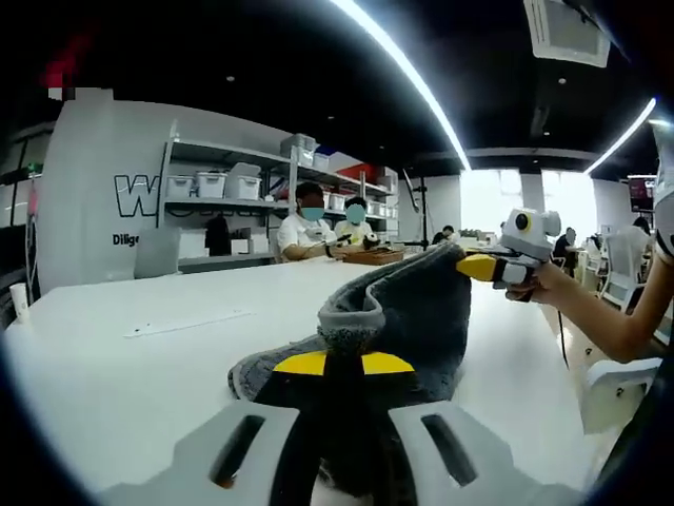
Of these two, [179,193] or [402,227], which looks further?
[402,227]

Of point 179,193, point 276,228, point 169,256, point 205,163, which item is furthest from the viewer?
point 276,228

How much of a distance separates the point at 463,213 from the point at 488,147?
1.895m

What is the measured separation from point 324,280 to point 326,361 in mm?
733

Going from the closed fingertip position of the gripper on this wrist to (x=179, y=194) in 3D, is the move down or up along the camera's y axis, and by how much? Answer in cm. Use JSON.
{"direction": "up", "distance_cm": 60.9}

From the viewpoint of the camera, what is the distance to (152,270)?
48.68 inches

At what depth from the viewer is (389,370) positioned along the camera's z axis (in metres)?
0.084

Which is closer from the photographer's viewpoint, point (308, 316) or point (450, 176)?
point (308, 316)

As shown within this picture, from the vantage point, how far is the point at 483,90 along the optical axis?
2.200m

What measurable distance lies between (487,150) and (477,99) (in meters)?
2.256

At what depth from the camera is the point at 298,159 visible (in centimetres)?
268.1

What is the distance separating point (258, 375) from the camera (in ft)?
0.659

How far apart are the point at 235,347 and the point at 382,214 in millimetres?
4537

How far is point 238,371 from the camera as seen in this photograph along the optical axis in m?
0.199

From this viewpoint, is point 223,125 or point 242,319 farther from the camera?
point 223,125

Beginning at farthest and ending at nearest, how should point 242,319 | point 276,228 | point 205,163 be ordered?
1. point 276,228
2. point 205,163
3. point 242,319

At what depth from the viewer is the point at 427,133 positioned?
388.8cm

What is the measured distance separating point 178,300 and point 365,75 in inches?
126.07

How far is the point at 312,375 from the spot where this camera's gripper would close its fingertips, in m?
0.043

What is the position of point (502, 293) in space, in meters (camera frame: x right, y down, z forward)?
(0.490, 0.121, 0.531)

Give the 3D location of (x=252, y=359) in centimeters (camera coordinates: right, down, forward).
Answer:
(-10.4, 12.5, 22.4)

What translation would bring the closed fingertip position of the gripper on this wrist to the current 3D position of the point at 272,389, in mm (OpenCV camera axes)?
(-24, 2, -54)

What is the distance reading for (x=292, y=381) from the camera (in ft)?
0.253

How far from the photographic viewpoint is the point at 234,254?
7.458ft

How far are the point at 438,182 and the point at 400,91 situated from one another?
11.230 ft

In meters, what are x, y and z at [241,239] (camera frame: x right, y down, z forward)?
(-1.175, -0.161, 2.453)

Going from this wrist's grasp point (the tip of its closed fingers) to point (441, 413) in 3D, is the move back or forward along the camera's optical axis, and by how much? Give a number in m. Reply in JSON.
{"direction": "back", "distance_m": 0.073}
